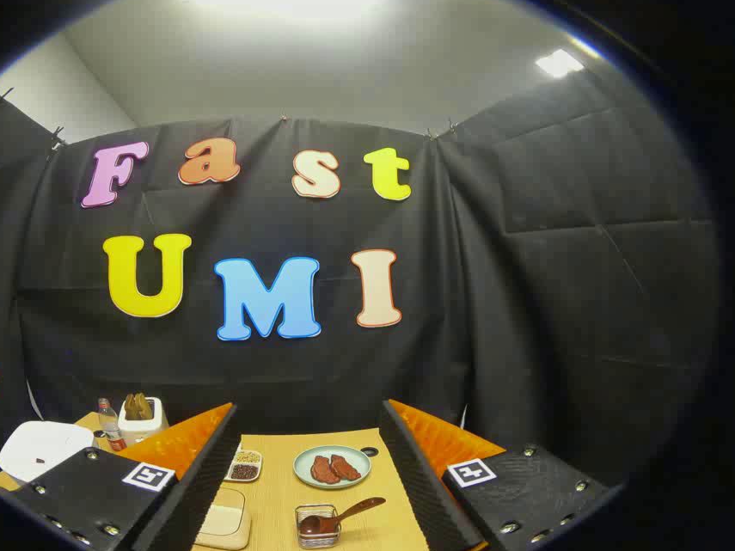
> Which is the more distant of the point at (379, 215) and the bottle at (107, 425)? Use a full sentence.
As for the point at (379, 215) and the bottle at (107, 425), the farther away is the point at (379, 215).
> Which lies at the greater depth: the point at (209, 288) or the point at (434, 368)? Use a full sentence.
For the point at (209, 288) versus the point at (434, 368), the deeper object is the point at (434, 368).
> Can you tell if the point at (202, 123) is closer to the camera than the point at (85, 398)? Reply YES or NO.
NO.
